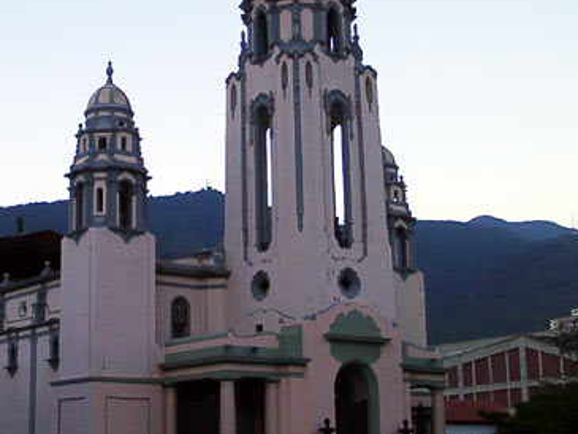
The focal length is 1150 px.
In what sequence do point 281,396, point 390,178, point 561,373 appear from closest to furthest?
point 281,396 → point 390,178 → point 561,373

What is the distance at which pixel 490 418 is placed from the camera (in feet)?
208

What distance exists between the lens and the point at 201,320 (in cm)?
5253

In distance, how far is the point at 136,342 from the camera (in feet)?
159

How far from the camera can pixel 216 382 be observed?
48.1m

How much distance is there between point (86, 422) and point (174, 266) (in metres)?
8.43

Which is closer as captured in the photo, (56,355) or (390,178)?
(56,355)

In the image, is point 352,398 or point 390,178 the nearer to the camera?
point 352,398

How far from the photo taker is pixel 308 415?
4656cm

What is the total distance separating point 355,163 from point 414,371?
31.5 feet

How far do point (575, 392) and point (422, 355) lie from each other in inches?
361

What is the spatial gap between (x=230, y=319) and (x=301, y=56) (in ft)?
40.6

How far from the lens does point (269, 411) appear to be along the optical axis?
46440mm

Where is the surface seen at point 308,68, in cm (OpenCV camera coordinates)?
(85, -667, 5189)

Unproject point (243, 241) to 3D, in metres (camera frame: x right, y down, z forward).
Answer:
(-2.11, 1.12, 52.81)

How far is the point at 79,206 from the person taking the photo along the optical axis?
4968 centimetres

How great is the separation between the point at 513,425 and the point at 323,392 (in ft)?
52.0

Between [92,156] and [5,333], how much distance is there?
38.5ft

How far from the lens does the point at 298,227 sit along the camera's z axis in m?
50.5

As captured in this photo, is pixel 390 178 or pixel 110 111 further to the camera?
pixel 390 178

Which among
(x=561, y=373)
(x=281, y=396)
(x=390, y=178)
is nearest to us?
(x=281, y=396)

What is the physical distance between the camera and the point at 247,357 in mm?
45795

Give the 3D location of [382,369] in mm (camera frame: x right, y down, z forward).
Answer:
(3919, 6446, 49429)
